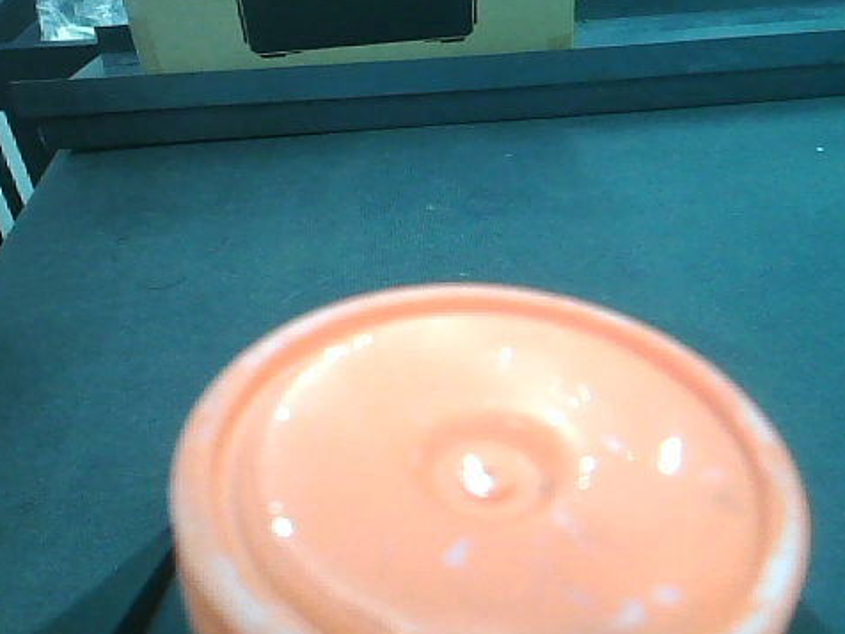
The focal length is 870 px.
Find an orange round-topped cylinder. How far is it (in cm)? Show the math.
Location: (489, 530)
Opposite edges: (174, 536), (806, 536)
Apparent size = 806 - 174 = 632 px
Physical size ≈ 5.7 cm
Distance = focal length * physical size / apparent size = 870 * 5.7 / 632 = 7.8 cm
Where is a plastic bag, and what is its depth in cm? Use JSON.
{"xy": [75, 2], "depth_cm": 135.0}
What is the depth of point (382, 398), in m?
0.088
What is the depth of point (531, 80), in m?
0.925
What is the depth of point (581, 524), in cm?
7.7
